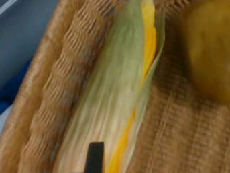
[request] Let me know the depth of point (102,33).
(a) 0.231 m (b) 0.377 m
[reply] (b) 0.377 m
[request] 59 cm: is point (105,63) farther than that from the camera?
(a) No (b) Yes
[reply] (a) No
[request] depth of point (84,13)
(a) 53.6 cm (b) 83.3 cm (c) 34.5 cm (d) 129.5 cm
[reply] (c) 34.5 cm
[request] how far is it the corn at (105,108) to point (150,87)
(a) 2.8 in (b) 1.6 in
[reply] (a) 2.8 in
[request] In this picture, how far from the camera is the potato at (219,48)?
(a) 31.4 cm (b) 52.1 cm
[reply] (a) 31.4 cm
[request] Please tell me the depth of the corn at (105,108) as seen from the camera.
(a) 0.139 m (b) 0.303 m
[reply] (b) 0.303 m
